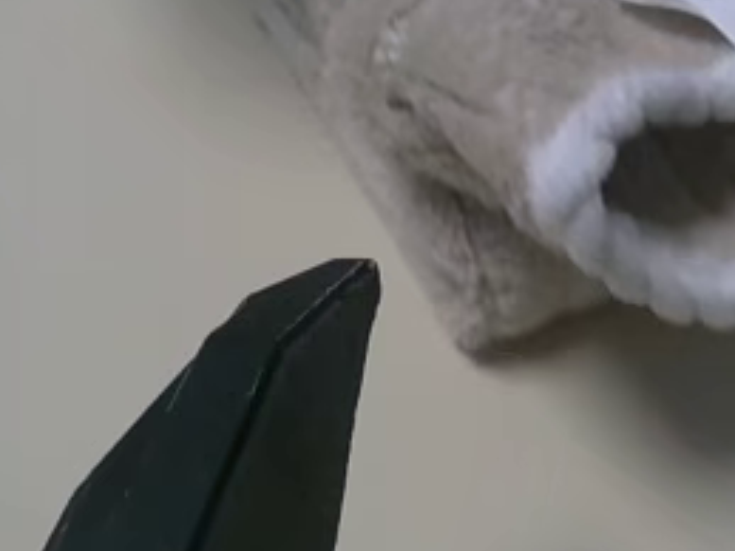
Depth order question: does the spot at (41, 174) come after the spot at (251, 404) going away from the camera?
A. No
B. Yes
Answer: B. Yes
Please tell me the depth of the spot at (469, 345) as seen from the camera.
A. 9.4 centimeters
B. 2.1 centimeters
C. 20.0 centimeters
D. 4.5 centimeters
Answer: C. 20.0 centimeters
How far back from the lens is the spot at (540, 543)?
A. 17.4 centimeters
B. 33.7 centimeters
Answer: A. 17.4 centimeters
